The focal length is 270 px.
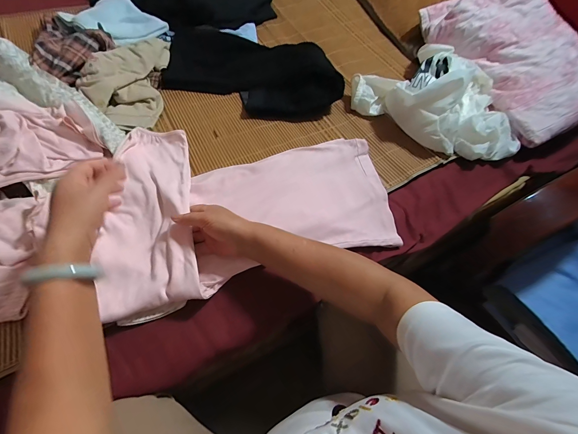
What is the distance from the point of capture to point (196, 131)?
63.3cm

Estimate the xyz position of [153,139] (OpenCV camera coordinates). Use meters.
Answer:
(-0.295, -0.169, 0.595)

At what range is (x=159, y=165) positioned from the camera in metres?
0.552

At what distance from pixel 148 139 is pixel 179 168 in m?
0.110

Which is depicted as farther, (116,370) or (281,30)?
(281,30)

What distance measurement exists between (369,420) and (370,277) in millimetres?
160

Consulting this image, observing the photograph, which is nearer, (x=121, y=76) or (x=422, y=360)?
(x=422, y=360)

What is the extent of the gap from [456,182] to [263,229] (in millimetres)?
449

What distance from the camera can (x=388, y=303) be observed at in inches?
14.21

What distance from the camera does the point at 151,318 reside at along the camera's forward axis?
0.419 meters

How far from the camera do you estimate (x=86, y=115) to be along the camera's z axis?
551mm

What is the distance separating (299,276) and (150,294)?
224 millimetres

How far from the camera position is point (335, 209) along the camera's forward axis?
0.542 metres

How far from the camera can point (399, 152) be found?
2.038 feet

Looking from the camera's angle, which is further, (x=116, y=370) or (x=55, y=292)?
(x=116, y=370)

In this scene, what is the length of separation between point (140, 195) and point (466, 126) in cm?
67.5

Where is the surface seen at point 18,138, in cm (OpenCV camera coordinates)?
(-49.4, -14.3, 49.9)

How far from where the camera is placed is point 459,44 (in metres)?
0.740

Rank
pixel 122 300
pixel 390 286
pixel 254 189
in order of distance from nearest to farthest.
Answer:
pixel 390 286 → pixel 122 300 → pixel 254 189

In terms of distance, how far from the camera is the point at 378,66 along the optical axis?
859 millimetres

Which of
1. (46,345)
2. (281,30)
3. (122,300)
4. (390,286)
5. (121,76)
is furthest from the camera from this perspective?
(281,30)

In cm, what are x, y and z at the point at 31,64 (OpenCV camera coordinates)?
(-57.5, -34.1, 61.0)

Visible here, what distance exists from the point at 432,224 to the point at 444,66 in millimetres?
382
